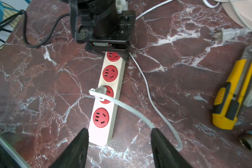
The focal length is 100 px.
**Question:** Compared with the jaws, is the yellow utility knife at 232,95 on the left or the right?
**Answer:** right

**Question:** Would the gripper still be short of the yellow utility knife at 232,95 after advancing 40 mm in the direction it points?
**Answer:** yes

